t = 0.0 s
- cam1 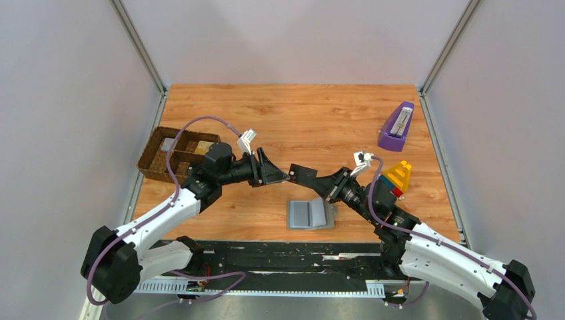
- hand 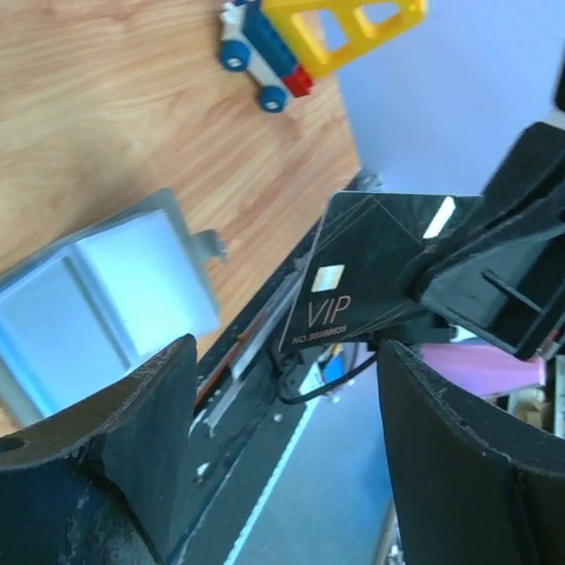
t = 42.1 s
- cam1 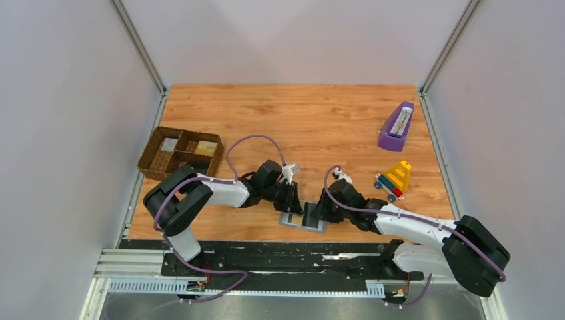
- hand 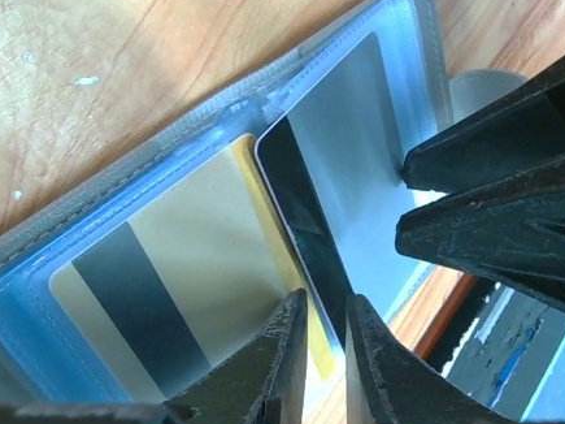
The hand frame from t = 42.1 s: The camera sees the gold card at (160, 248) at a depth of 116 mm.
